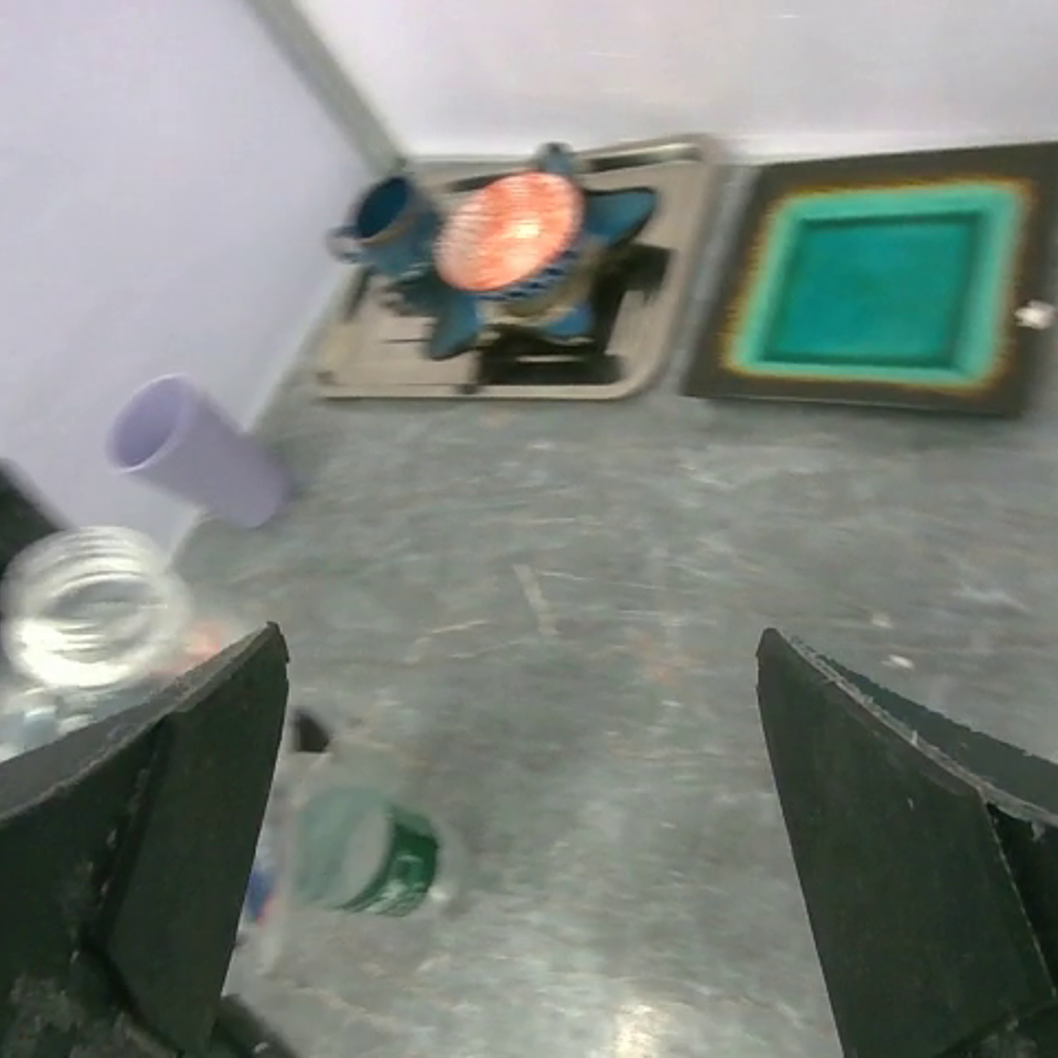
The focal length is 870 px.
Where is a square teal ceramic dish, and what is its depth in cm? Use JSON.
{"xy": [882, 276], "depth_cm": 56.3}
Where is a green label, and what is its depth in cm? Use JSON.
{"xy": [397, 891], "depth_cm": 44.9}
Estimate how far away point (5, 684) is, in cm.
19.2
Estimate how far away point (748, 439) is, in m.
0.567
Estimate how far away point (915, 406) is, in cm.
50.7
